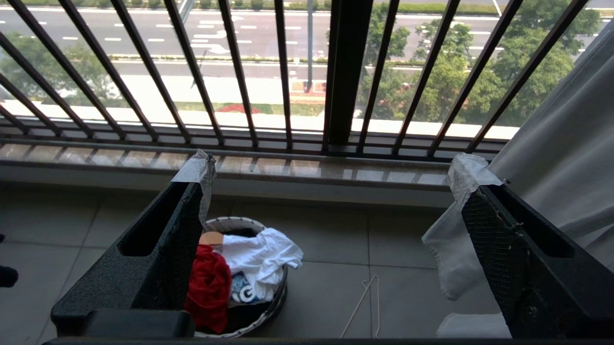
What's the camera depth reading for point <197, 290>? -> 77.8 centimetres
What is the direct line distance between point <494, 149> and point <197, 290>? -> 104.9 centimetres
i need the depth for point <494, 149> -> 107.2 centimetres
